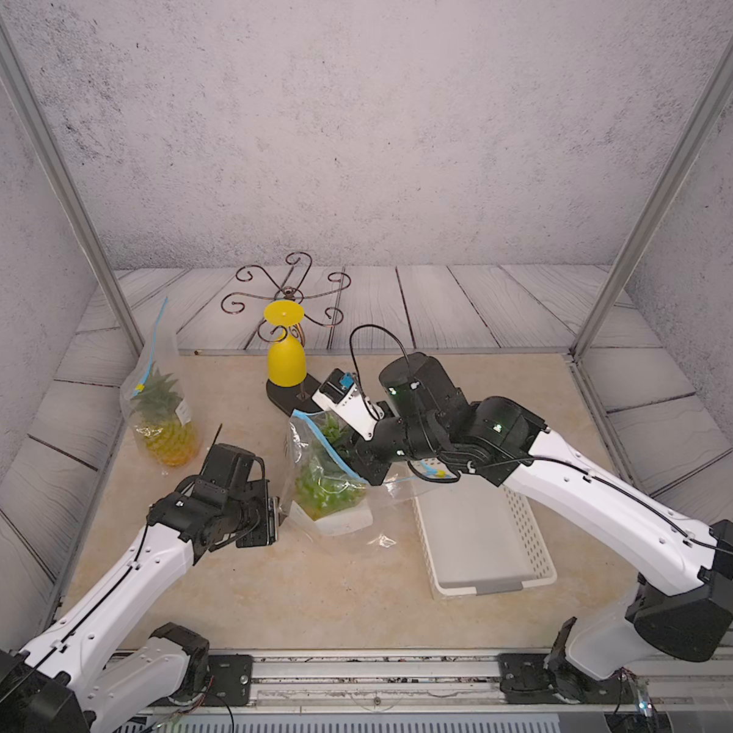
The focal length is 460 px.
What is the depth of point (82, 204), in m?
0.949
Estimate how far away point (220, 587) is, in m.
0.852
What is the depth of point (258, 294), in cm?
89.5
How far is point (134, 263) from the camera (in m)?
1.065
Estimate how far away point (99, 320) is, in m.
1.097
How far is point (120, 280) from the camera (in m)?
1.100
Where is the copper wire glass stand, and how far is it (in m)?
(291, 393), 1.118 m
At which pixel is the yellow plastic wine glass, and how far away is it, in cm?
(286, 356), 89.7 cm
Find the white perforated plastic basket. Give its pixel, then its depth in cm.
(474, 540), 87.8 cm
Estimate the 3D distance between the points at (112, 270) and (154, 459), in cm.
45.7
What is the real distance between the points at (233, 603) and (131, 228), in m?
0.798
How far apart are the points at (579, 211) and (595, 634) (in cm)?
81.2
